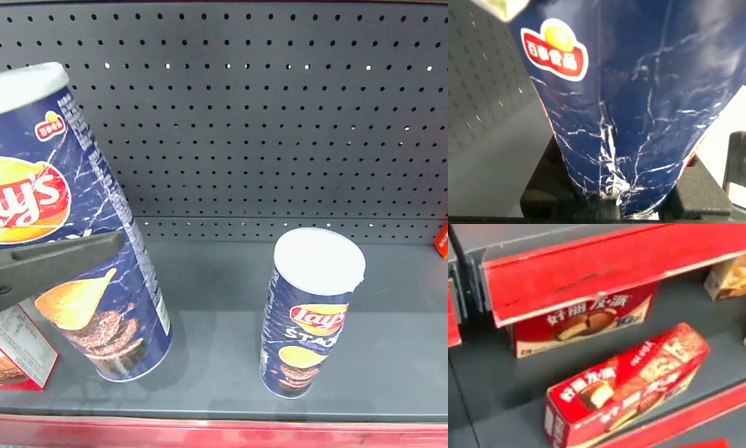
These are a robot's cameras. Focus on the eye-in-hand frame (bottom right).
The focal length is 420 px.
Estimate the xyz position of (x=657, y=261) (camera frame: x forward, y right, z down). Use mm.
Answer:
(286, 40, -51)

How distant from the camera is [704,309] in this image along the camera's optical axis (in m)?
0.808

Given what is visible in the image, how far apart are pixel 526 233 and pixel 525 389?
443mm

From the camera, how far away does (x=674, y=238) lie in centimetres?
28.3

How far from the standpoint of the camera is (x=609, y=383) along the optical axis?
553 millimetres

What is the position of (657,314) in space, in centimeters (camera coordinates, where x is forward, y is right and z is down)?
(78.2, 10.9, -4.1)

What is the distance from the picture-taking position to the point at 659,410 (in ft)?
2.168

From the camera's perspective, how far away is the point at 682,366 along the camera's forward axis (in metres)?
0.598

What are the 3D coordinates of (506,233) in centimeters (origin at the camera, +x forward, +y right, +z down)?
(24.5, -5.5, -6.1)

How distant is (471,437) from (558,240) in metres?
0.437

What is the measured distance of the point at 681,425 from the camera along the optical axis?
70.6cm

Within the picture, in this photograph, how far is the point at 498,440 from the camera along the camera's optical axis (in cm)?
60.7

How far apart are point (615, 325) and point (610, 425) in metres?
0.206

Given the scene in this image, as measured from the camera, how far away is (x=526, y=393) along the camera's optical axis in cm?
65.7

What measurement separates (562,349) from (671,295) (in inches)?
9.72

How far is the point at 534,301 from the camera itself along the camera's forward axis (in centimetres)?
25.6

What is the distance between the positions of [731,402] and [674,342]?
8.67 inches

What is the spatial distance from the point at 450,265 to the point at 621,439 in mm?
468
